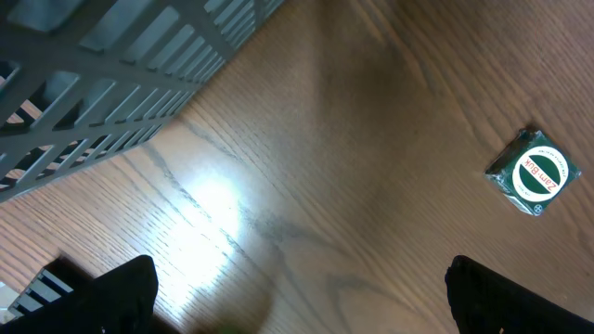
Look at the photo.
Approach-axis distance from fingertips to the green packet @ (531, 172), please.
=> 19.9 cm in the pointing direction.
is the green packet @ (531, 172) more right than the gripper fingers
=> yes
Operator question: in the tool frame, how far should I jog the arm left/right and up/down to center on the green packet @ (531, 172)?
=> The gripper should go 23.4 cm right and 6.4 cm down.
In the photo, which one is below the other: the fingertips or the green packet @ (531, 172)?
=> In the photo, the fingertips are below the green packet @ (531, 172).
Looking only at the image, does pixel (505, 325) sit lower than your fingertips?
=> Yes.
